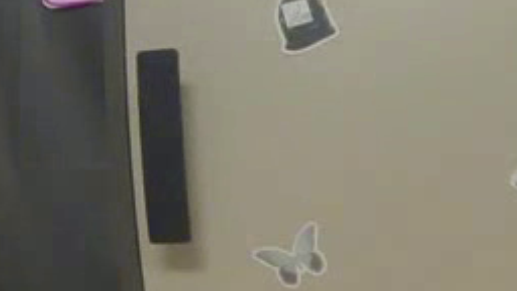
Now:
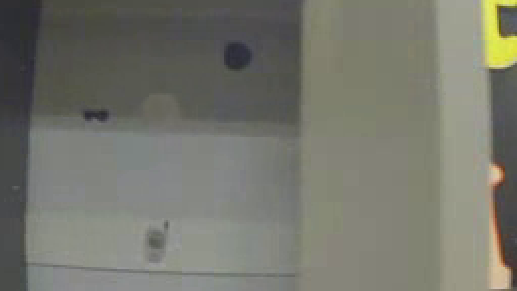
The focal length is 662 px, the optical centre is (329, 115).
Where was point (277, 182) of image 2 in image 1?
hidden
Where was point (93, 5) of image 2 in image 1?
out of view
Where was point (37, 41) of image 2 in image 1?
out of view
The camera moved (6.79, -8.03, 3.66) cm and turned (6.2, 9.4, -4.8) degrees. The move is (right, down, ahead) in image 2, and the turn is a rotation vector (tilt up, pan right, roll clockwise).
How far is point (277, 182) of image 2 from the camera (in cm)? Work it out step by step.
In image 1: hidden, so can't triangulate
Estimated depth: about 79.8 cm
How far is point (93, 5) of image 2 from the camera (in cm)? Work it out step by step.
In image 1: out of view, so can't triangulate
Estimated depth: about 82.1 cm
